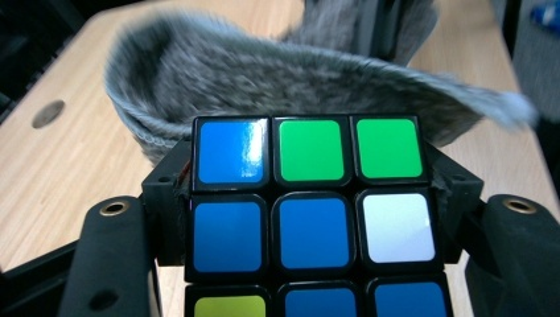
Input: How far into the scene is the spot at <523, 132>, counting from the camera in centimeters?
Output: The image puts the spot at <523, 132> at a depth of 19 centimetres.
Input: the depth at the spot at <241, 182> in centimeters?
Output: From where the picture was taken, the spot at <241, 182> is about 8 centimetres away.
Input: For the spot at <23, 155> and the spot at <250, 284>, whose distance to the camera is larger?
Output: Between the spot at <23, 155> and the spot at <250, 284>, the more distant from the lens is the spot at <23, 155>.
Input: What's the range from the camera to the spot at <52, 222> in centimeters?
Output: The distance from the camera to the spot at <52, 222> comes out to 27 centimetres.
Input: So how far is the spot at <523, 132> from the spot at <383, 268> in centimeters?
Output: The 3D distance between the spot at <523, 132> and the spot at <383, 268> comes to 18 centimetres.
